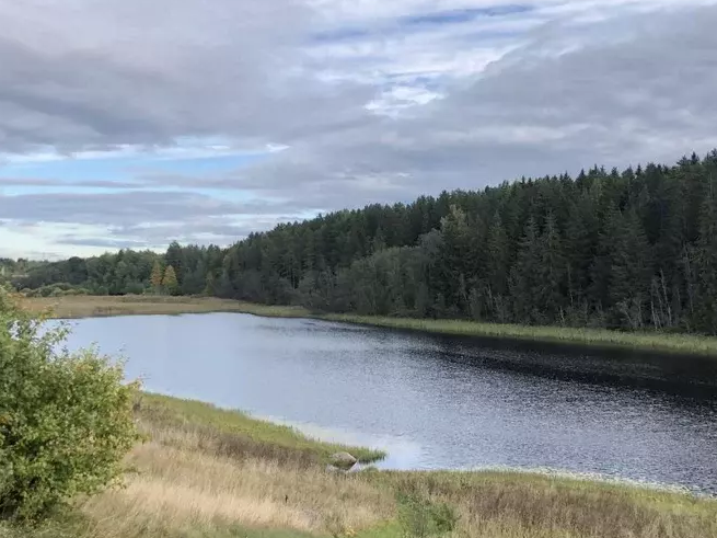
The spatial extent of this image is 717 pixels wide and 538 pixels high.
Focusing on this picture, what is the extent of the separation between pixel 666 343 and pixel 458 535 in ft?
210

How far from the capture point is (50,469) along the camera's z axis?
10.1 metres

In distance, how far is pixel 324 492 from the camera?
19749 mm

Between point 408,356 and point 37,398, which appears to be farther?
point 408,356

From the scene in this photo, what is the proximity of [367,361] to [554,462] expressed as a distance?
33.6m

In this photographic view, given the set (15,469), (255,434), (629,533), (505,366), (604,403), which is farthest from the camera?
(505,366)

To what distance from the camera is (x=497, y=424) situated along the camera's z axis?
38567mm

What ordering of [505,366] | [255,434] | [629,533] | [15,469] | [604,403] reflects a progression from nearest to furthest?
[15,469]
[629,533]
[255,434]
[604,403]
[505,366]

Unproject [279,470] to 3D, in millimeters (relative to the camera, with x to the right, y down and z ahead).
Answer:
(-2269, 5778, 22294)

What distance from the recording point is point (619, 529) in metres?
19.8

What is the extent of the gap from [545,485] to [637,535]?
6.20 metres

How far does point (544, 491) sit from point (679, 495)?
5237mm

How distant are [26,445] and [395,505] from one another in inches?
472

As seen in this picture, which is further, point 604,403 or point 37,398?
point 604,403

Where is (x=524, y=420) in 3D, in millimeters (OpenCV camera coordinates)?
(8366, 7629, 39687)

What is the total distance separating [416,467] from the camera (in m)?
30.3

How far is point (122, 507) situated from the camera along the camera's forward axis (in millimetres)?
11921

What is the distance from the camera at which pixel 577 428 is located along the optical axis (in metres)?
37.7

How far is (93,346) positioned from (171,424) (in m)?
18.3

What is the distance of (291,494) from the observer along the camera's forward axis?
60.0 feet

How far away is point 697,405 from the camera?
43.5m

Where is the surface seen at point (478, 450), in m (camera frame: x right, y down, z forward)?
(5.07, 7.70, 33.22)
